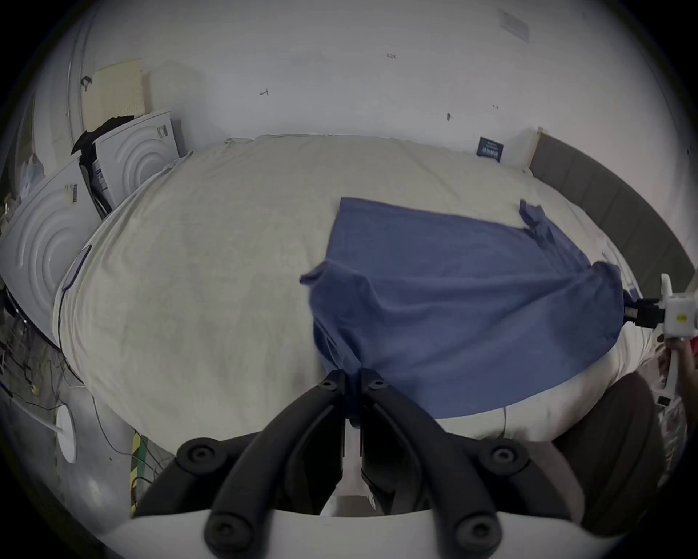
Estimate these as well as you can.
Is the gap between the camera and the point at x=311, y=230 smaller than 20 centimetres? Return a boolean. False
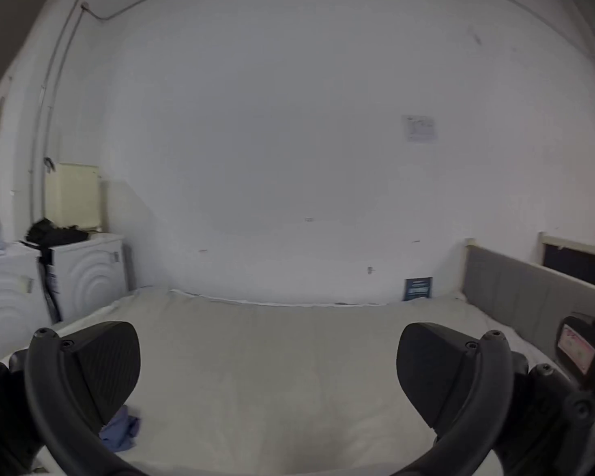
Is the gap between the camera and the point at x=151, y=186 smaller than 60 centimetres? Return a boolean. False
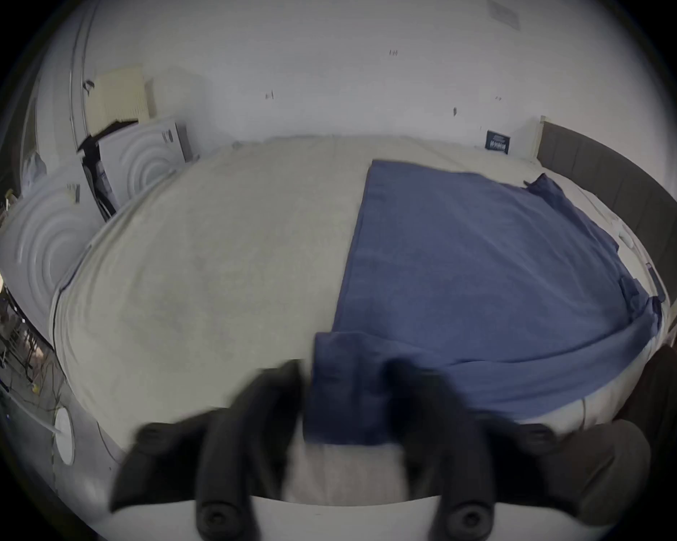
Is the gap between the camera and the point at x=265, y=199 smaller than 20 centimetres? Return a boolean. False
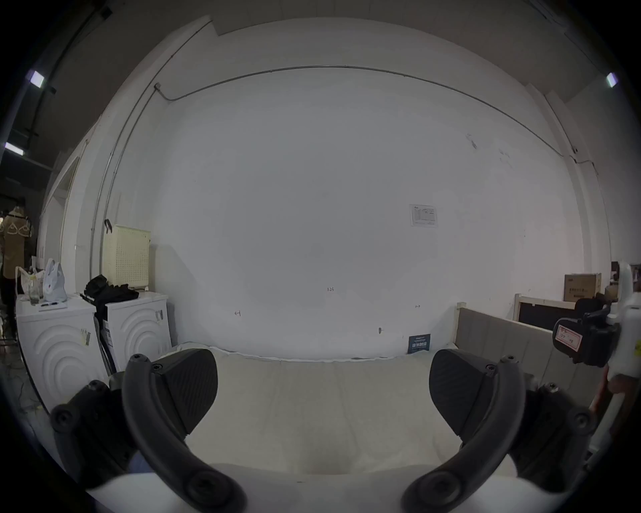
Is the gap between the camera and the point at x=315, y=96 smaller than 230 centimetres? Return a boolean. True
